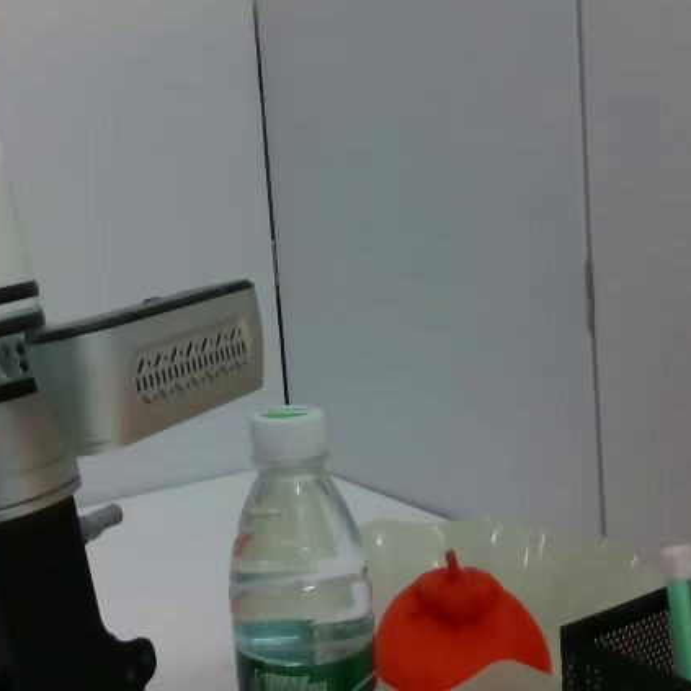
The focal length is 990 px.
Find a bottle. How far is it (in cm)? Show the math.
Position in the image: (291, 577)
Endpoints: (232, 548), (365, 548)
Apparent size = 365 - 232 = 133 px
Real size ≈ 5.5 cm
Depth = focal length * real size / apparent size = 990 * 5.5 / 133 = 40.9 cm
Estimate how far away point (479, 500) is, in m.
0.78
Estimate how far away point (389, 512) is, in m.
0.84
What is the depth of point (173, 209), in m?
0.95
